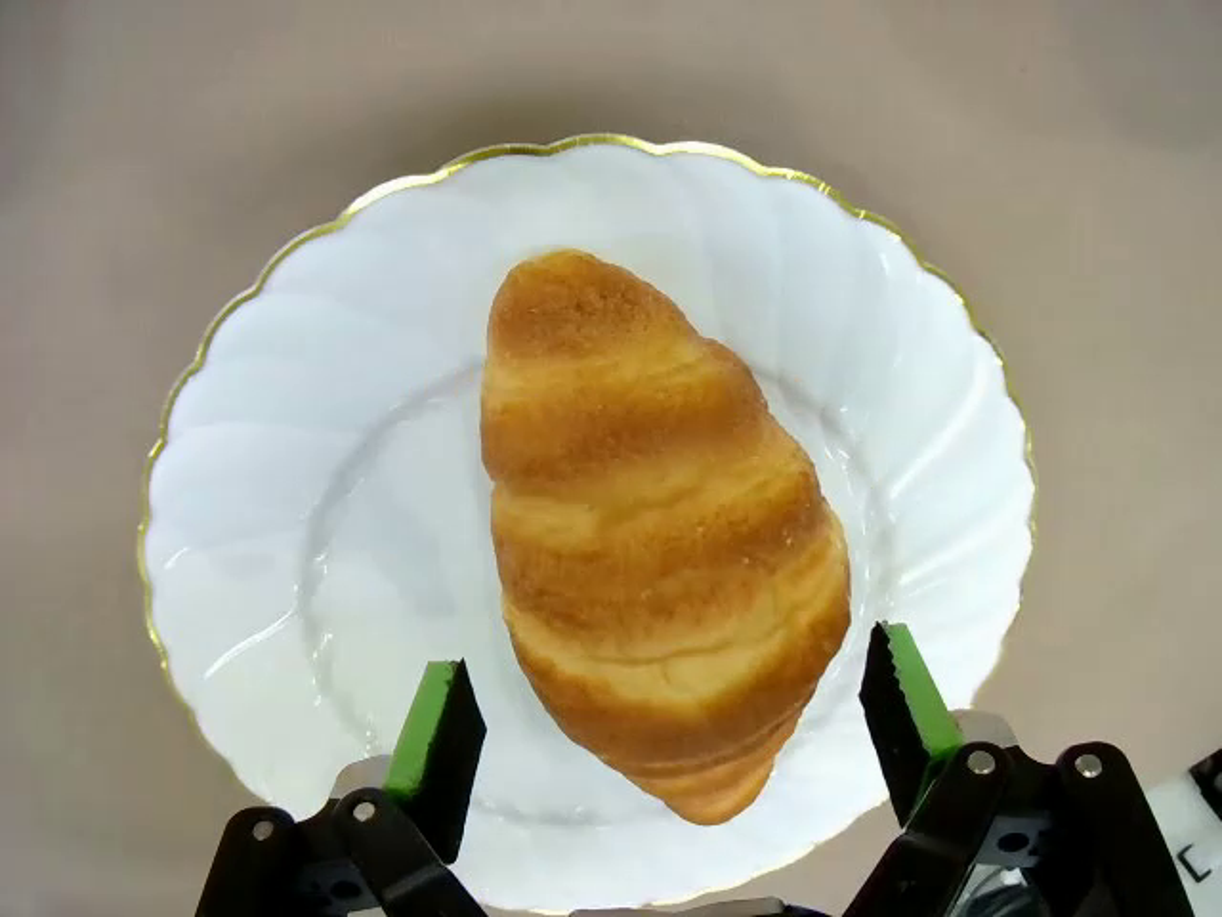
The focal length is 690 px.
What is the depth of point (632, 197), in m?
0.116
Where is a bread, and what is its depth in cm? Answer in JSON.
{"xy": [650, 554], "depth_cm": 11.0}
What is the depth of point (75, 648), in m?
0.157
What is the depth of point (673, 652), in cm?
11.3
